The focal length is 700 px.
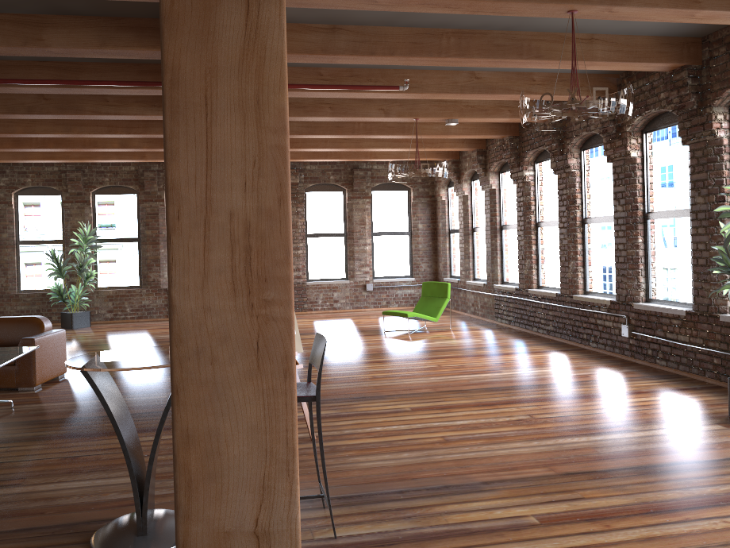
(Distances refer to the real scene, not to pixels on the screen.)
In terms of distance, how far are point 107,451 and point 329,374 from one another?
320 cm

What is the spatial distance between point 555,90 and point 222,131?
367 cm

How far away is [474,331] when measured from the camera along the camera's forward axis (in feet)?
37.6

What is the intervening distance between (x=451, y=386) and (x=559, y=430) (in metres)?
1.86

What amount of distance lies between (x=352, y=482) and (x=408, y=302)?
11.6 meters

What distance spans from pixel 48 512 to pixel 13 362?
13.3 ft

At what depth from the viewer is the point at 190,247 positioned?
1641mm

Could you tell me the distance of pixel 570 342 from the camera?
9.78 m

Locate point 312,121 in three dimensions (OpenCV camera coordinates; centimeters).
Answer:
(-79, -228, 1046)

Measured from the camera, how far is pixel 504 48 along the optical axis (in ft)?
21.0

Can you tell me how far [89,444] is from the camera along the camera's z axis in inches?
213

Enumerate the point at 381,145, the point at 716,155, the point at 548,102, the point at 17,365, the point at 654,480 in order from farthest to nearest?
the point at 381,145
the point at 17,365
the point at 716,155
the point at 548,102
the point at 654,480

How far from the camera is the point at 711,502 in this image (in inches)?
152

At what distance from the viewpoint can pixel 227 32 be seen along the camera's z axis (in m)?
1.64

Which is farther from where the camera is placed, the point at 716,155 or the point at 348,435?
the point at 716,155

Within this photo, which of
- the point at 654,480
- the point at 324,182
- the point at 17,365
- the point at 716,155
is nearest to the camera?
the point at 654,480

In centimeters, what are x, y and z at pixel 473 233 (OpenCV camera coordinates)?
(215, -80, 1393)

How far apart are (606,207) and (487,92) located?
2421 millimetres

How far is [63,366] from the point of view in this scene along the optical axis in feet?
27.2

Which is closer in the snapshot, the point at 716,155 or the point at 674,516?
the point at 674,516

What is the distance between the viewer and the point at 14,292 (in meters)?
14.3

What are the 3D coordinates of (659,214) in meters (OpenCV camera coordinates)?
(3.33, -0.68, 7.91)

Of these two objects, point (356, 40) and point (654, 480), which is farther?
point (356, 40)
